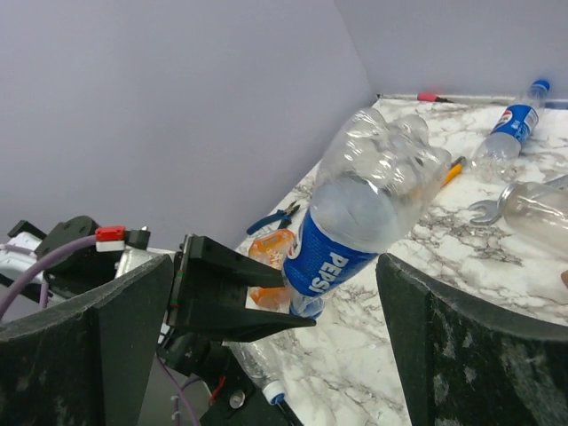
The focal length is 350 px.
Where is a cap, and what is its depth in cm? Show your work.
Location: (275, 392)
Edges: (269, 383), (280, 401)
Size in pixels = √((280 - 269)² + (401 - 383)²) = 21 px
Physical size ≈ 3.1 cm
Distance = focal length × physical size / size in pixels = 350 × 3.1 / 21 = 51.7 cm
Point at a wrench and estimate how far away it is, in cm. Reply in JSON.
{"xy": [492, 208], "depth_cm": 56.8}
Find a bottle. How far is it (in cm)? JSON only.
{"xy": [500, 148], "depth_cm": 57.8}
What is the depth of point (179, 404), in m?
0.649
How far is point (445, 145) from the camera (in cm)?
72.6
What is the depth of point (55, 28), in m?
0.595
